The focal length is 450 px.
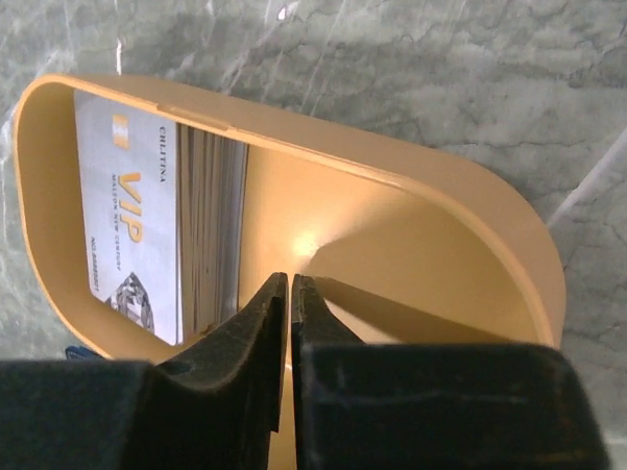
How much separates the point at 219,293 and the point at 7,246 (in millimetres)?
213

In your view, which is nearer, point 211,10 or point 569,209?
point 569,209

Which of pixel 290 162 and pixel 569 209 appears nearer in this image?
pixel 569 209

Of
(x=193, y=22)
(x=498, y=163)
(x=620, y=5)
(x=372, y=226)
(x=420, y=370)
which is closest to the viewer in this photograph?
(x=420, y=370)

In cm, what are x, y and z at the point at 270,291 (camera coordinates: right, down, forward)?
(-1.2, 1.6, 12.5)

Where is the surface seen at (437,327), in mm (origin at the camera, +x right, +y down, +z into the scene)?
(38, 28, 138)

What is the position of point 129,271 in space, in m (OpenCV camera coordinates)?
(-0.070, 0.014, 0.170)

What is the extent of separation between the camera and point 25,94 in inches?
5.96

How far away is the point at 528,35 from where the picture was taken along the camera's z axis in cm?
10.5

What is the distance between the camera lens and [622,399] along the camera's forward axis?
0.384ft

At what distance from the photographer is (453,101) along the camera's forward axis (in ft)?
0.390

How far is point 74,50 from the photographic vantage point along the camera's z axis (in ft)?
0.661

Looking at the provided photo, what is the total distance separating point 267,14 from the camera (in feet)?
0.465

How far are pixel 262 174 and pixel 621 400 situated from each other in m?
0.122

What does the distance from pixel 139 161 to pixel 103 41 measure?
0.077m

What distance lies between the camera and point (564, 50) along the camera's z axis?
0.336 ft

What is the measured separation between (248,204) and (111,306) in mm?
78

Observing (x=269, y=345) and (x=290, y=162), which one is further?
(x=290, y=162)

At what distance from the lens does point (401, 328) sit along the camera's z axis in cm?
14.5

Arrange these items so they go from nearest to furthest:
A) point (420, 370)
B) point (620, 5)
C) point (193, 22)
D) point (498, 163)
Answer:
1. point (420, 370)
2. point (620, 5)
3. point (498, 163)
4. point (193, 22)

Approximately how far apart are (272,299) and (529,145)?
0.247 feet

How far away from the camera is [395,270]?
140mm
